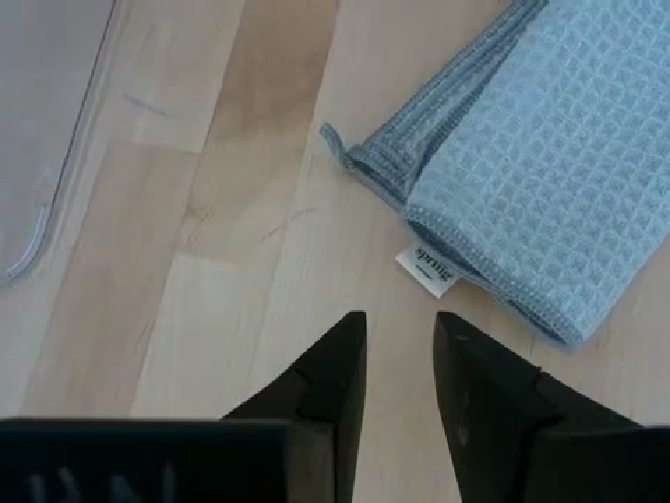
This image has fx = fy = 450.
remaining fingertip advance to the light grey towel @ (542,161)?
0.080 m.
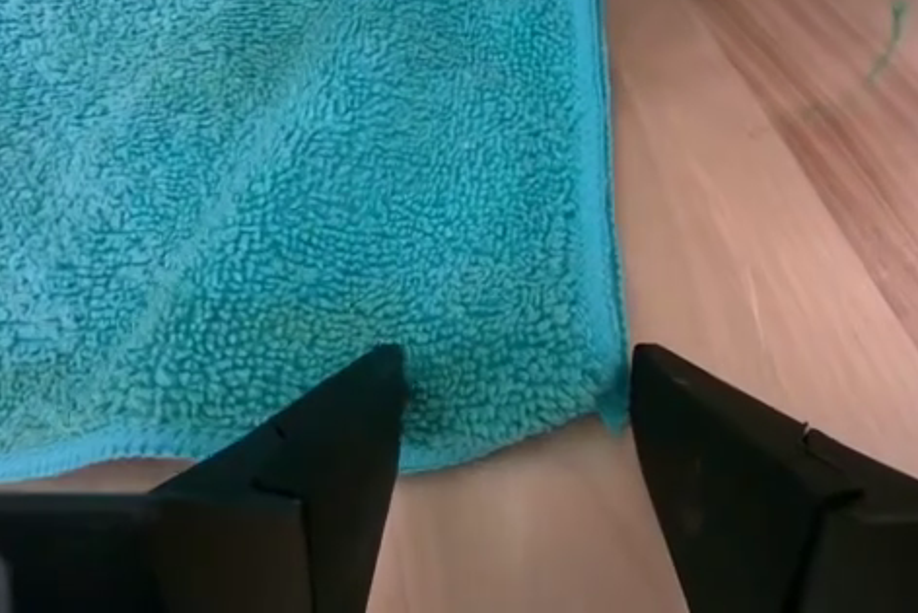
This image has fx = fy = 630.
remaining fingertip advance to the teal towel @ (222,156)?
0.051 m.
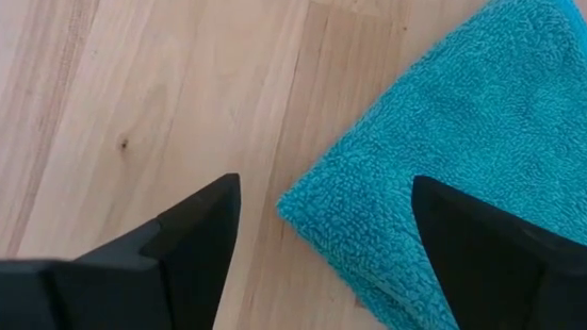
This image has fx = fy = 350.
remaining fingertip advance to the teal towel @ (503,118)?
0.049 m.
